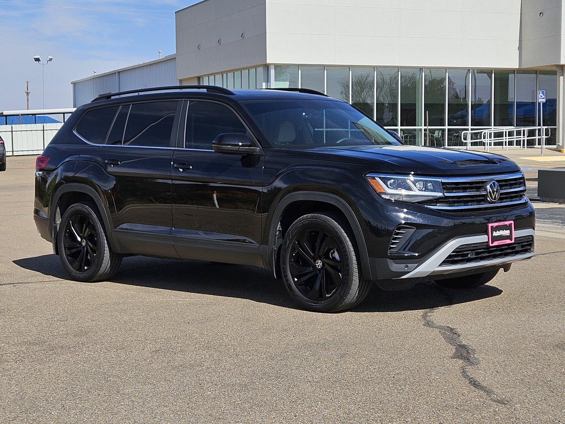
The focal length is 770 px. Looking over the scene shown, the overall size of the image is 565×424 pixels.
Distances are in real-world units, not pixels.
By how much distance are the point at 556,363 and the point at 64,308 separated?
3.91 meters

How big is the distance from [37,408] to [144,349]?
3.86 ft

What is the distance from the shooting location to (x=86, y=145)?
7.81 m

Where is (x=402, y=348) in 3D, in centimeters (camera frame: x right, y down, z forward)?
(78, 89, 502)

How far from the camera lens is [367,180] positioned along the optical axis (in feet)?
18.7

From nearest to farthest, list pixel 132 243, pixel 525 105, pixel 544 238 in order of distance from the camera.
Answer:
pixel 132 243, pixel 544 238, pixel 525 105

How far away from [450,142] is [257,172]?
3029 cm

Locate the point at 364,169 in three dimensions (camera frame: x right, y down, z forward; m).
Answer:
(0.61, -0.32, 5.73)

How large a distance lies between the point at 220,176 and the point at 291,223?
747 millimetres

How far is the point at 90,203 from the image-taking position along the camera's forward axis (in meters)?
7.70

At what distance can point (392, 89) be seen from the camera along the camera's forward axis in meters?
34.4

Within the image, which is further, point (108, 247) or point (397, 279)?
point (108, 247)

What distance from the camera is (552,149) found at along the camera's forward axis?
36.8 meters

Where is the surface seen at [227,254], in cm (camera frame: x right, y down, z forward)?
(-47, 36, 658)

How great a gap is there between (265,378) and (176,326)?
4.88ft

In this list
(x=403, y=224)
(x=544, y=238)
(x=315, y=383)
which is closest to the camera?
(x=315, y=383)

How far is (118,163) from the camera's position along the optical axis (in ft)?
24.1

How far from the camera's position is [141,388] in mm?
4273

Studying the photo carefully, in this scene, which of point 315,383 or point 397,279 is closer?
point 315,383

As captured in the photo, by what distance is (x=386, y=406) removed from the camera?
3.91 meters

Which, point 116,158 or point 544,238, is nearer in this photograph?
point 116,158

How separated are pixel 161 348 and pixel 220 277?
9.14ft

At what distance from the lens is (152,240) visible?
708 cm
